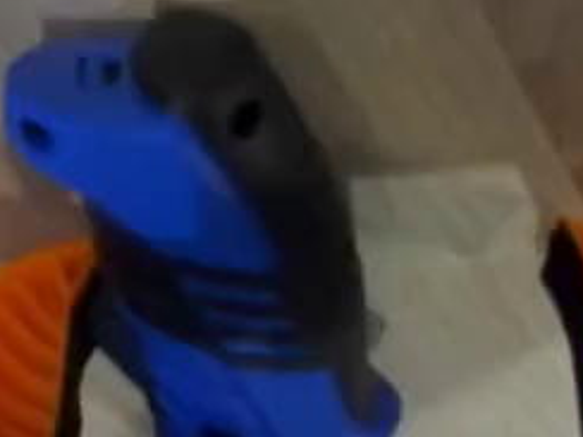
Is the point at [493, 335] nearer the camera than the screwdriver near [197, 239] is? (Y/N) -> N
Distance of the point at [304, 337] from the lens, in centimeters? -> 18.4 centimeters
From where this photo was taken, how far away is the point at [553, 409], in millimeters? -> 251 millimeters
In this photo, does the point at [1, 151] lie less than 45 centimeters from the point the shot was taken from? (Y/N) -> Y
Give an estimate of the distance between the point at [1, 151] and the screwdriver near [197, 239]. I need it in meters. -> 0.045 meters
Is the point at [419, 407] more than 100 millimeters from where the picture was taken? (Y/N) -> Y
